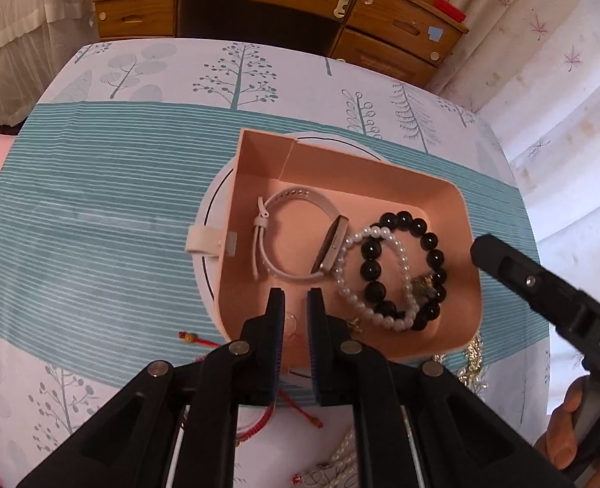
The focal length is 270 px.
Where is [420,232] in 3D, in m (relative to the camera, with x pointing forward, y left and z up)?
(0.204, -0.099, 0.009)

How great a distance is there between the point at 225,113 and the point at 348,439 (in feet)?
0.905

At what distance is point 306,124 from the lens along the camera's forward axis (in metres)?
0.225

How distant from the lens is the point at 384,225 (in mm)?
196

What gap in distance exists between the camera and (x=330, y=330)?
3.65 inches

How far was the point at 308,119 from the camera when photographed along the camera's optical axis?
8.99 inches

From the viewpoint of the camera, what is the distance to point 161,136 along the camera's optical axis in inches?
7.20

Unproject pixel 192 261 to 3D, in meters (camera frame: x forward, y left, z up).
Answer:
(0.162, 0.069, -0.012)

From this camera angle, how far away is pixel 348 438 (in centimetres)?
14.7

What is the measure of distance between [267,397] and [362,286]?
12.4 centimetres

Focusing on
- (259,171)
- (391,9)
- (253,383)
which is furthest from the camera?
(391,9)

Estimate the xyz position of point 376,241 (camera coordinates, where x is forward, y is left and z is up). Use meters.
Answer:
(0.185, -0.055, 0.002)

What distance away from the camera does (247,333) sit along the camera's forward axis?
9.3 centimetres

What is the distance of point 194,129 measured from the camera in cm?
19.4

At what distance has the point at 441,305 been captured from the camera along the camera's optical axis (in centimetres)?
19.2

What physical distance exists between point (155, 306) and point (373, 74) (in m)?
0.353

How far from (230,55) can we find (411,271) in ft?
0.943

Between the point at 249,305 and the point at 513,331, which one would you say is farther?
the point at 513,331

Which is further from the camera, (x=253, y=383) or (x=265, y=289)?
(x=265, y=289)

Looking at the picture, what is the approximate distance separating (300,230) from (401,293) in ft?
0.296

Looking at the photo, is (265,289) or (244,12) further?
(244,12)

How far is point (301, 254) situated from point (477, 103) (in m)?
0.671

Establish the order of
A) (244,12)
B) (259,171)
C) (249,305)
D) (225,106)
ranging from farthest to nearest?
(244,12)
(225,106)
(259,171)
(249,305)
